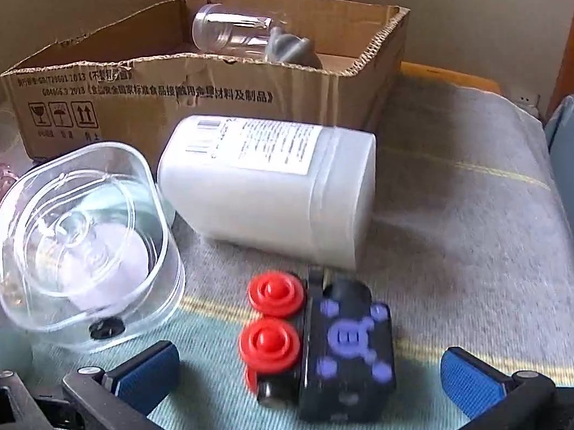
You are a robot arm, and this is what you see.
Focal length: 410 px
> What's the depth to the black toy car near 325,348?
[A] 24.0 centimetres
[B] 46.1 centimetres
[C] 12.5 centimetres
[C]
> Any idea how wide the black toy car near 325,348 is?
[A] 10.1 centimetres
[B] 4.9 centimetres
[B]
